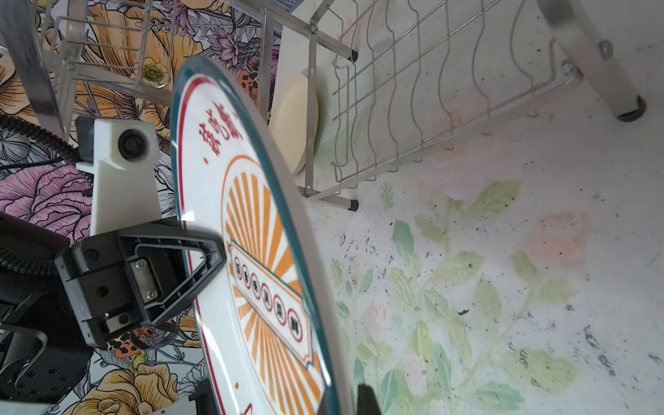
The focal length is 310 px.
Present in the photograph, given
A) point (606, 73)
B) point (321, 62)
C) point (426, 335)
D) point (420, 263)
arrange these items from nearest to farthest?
1. point (606, 73)
2. point (426, 335)
3. point (420, 263)
4. point (321, 62)

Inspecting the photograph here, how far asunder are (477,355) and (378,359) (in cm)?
13.6

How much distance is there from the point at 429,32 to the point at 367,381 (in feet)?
1.344

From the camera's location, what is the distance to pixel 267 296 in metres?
0.147

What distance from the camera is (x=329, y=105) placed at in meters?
0.553

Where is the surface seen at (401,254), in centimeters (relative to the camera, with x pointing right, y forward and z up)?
(8.4, 36.9, -5.5)

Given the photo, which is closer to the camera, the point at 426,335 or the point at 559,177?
the point at 559,177

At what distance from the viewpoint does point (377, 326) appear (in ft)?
1.266

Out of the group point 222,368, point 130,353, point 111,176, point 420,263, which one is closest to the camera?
point 222,368

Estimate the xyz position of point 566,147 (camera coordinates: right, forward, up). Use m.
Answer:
(0.185, 0.240, 0.043)

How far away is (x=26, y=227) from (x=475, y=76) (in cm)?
41.0

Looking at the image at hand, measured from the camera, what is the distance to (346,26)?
54.4 centimetres

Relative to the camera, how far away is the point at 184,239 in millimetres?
205

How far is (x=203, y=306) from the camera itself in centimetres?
21.9

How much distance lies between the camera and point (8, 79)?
0.589m

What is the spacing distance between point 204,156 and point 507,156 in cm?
25.2

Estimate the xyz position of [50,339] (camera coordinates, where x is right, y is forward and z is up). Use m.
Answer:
(-0.229, 0.264, -0.101)

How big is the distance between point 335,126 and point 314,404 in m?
0.457

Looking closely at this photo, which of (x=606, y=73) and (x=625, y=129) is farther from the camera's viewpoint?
(x=625, y=129)

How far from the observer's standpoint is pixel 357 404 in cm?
7.9

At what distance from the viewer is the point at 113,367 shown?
0.681 meters

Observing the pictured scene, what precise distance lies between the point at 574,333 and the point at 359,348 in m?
0.253
